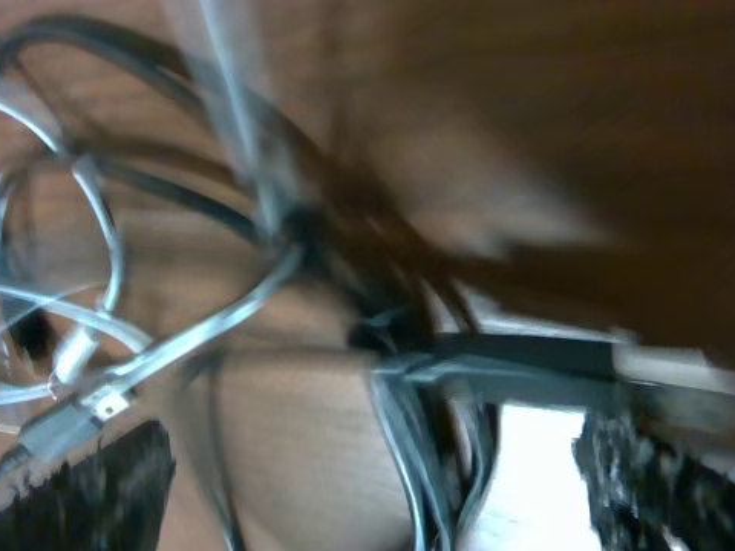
1. closer one? the point at (x=111, y=115) / the point at (x=601, y=433)
It looks like the point at (x=601, y=433) is nearer.
2. how far the point at (x=728, y=29) from the point at (x=111, y=115)
Roughly 5.1 inches in a straight line.
3. Distance of the point at (x=339, y=473) relative to the point at (x=601, y=433)?
Looks like 2.9 inches.
4. Which is nearer to us in this shot, the point at (x=241, y=127) or the point at (x=236, y=339)?
The point at (x=241, y=127), it seems.
5. depth of the point at (x=339, y=473)
Somewhere near 5.4 inches.
6. Please give distance of the point at (x=406, y=43) from the point at (x=241, y=127).
Estimated: 1.7 inches.
7. please estimate depth for the point at (x=406, y=43)
The point at (x=406, y=43) sits about 3.4 inches away.
8. depth of the point at (x=728, y=29)
It's about 2.6 inches away.
